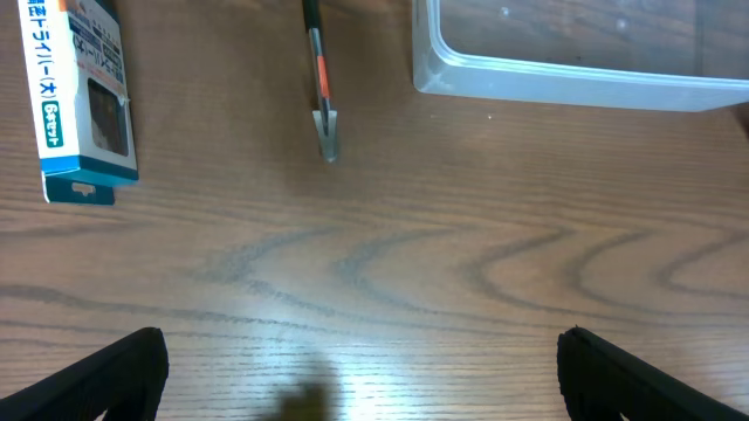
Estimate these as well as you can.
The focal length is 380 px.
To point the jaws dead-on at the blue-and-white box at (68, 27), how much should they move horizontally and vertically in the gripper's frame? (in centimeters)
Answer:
Left 18.5 centimeters, then up 7.2 centimeters
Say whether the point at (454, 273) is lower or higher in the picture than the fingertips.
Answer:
Higher
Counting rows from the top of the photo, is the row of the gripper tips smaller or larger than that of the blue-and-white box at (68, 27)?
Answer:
Larger
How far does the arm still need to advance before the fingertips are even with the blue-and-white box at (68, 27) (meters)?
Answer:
~0.179 meters
